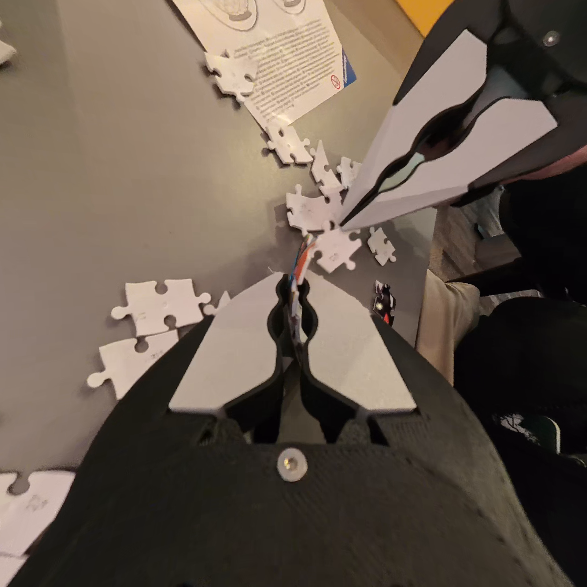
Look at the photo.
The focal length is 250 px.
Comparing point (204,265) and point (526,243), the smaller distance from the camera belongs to point (204,265).
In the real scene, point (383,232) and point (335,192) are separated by 0.063 meters, point to point.
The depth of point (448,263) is 1.873 meters.
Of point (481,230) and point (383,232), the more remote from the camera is point (481,230).
